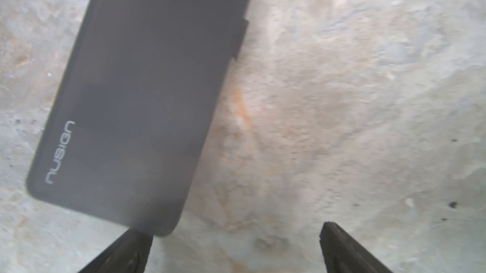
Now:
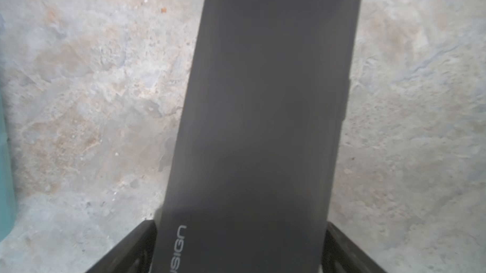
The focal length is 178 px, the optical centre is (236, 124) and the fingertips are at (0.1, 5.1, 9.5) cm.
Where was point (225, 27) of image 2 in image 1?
out of view
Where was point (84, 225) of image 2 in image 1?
[12, 142]
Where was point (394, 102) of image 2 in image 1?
[314, 50]
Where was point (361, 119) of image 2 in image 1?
[285, 62]
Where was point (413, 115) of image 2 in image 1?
[328, 62]
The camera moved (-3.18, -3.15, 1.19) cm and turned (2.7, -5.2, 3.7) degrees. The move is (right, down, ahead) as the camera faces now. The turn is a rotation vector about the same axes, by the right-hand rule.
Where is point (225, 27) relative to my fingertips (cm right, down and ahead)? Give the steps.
Match in image 1: out of view, so can't triangulate
Depth ≈ 9.4 cm
Right of the camera ≈ -0.6 cm
Down from the camera ≈ -4.8 cm
Offset = (right, down, depth) - fingertips = (-0.6, -4.8, 9.4) - (0.1, 5.1, 9.5) = (-0.7, -9.9, -0.1) cm
Would the fingertips close on that exact spot? no
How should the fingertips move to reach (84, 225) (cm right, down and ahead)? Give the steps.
Match in image 1: (12, 142)
Lens distortion: small
With the camera's turn undone = (12, 142) rotated by (-2.7, 5.2, -3.7) degrees = (50, 161)
Parallax in y = 161 - 225 = -64 px
Pixels from centre = 161 - 124 = 37 px
Depth = (focal length × move down - pixels from centre × move ahead) / parallax = (178 × (-3.15) - 37 × 1.19) / (-64) = (-560.7 - 44.03) / (-64) = -604.73 / (-64) = 9.4 cm
Right of the camera ≈ -8.1 cm
Down from the camera ≈ 5.0 cm
Offset = (right, down, depth) - fingertips = (-8.1, 5.0, 9.4) - (0.1, 5.1, 9.5) = (-8.2, -0.1, -0.1) cm
Would the fingertips close on that exact spot? no
